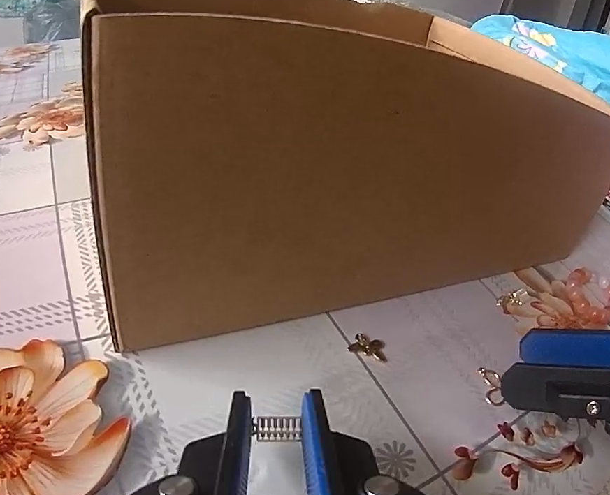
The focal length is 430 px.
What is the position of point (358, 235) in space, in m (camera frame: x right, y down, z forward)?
(0.019, -0.004, 0.152)

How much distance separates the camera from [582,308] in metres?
0.225

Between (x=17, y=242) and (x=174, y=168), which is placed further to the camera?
(x=17, y=242)

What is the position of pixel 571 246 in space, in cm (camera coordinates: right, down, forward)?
(18.8, -0.6, 26.3)

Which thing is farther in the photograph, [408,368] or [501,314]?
[501,314]

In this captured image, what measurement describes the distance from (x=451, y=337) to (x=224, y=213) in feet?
0.395

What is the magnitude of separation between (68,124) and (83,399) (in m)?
0.236

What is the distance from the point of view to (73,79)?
0.364 m

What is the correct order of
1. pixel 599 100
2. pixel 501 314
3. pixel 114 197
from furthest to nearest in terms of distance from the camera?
1. pixel 599 100
2. pixel 501 314
3. pixel 114 197

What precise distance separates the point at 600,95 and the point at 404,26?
486 mm

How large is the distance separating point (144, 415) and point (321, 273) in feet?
0.262

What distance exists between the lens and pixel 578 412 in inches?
4.57

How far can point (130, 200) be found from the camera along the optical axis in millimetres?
104

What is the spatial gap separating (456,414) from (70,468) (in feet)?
0.456

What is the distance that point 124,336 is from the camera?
134 mm

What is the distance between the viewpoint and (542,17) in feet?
8.152

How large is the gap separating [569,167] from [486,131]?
8.2 centimetres

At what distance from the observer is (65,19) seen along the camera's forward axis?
4.713 ft

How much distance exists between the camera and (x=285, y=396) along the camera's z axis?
14.2cm

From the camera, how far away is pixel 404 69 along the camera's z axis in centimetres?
11.1

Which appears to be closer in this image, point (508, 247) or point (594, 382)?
point (594, 382)

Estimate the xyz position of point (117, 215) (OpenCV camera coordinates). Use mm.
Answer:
(-49, -9, 105)

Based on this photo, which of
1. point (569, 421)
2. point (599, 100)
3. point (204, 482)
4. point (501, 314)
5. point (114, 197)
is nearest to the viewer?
point (204, 482)
